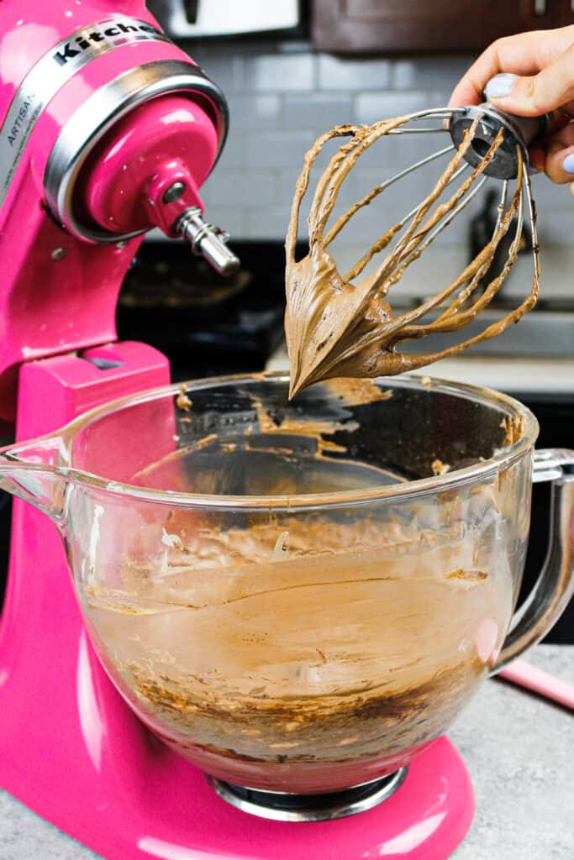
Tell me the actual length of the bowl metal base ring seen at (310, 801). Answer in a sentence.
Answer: The object referred to as the bowl metal base ring seen at (310, 801) is roughly 95 millimeters long.
